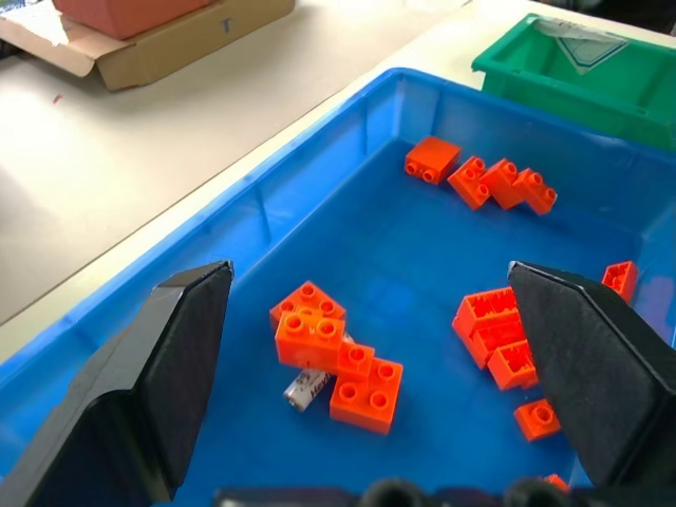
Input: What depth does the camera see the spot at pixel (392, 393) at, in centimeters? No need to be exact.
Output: 19 centimeters
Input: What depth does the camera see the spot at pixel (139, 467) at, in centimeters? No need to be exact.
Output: 6 centimeters
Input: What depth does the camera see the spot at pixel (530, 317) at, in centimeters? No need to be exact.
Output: 9 centimeters
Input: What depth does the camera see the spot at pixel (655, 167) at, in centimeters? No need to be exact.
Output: 25 centimeters
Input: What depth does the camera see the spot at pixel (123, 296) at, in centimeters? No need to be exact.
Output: 18 centimeters
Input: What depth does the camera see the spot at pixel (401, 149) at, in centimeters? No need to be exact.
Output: 33 centimeters
